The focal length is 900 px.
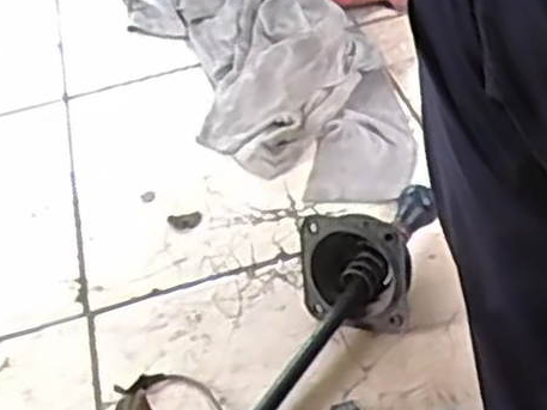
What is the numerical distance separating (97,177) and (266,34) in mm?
295

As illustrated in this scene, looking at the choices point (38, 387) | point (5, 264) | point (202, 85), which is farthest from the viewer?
point (202, 85)

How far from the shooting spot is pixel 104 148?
1076 mm

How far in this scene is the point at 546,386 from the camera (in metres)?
0.483

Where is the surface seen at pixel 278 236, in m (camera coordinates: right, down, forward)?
(0.005, 0.032, 0.924)

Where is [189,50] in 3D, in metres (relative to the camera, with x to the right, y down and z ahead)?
(-0.113, -0.209, 1.222)

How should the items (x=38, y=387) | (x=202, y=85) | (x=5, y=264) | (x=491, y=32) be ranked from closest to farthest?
(x=491, y=32) < (x=38, y=387) < (x=5, y=264) < (x=202, y=85)

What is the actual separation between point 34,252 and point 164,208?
13.9 centimetres

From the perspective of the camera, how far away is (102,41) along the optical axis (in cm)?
125.2

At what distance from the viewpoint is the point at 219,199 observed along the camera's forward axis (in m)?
0.975

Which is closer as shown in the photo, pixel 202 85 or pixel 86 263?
pixel 86 263

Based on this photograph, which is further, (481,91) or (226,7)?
(226,7)

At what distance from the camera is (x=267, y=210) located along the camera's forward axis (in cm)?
95.7

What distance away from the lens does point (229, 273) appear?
89.8cm

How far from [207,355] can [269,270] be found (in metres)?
0.115

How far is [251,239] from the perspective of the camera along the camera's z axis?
3.044 ft

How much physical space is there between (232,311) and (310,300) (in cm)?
8.2

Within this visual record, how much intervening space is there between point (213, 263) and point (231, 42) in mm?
363

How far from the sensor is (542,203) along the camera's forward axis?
0.460m

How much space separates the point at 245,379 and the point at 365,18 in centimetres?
58.4

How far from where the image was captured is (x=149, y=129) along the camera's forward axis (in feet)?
3.580

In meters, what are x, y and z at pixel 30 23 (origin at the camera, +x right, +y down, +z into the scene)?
(-0.358, -0.270, 1.351)

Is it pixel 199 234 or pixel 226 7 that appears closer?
pixel 199 234
